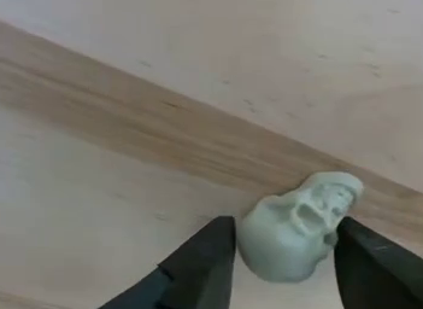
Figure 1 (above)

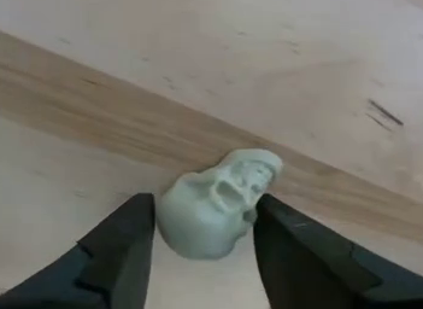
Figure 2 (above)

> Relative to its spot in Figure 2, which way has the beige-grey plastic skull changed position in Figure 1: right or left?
right
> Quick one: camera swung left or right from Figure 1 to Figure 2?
right
